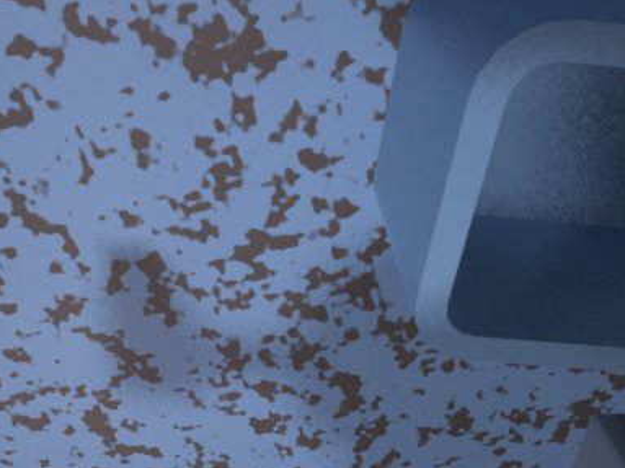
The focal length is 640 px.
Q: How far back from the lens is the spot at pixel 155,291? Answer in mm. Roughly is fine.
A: ~158 mm
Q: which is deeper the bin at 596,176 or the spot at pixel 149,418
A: the spot at pixel 149,418
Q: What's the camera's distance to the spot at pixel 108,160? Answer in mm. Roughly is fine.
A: ~141 mm
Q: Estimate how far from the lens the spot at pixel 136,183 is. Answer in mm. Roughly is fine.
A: ~144 mm
